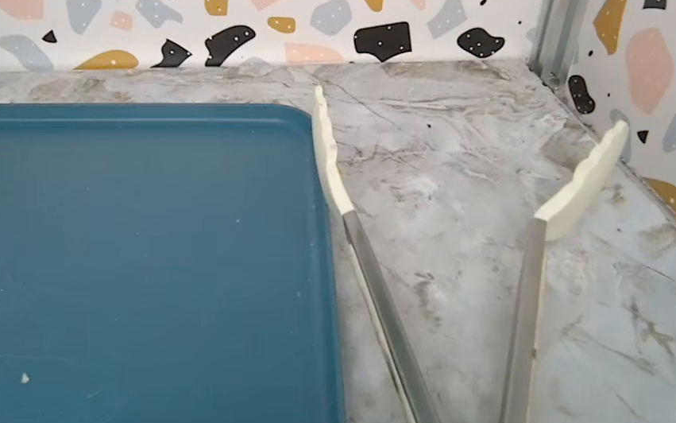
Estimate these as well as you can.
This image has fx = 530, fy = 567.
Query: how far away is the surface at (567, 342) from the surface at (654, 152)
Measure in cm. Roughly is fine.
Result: approx 25 cm
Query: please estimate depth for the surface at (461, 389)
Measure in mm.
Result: About 232 mm.
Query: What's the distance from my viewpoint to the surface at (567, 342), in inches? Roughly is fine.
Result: About 10 in from the camera.
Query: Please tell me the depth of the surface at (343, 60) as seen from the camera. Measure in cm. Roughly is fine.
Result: Maybe 52 cm.
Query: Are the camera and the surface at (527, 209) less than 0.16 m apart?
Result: No
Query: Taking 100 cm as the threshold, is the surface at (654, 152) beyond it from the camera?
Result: No
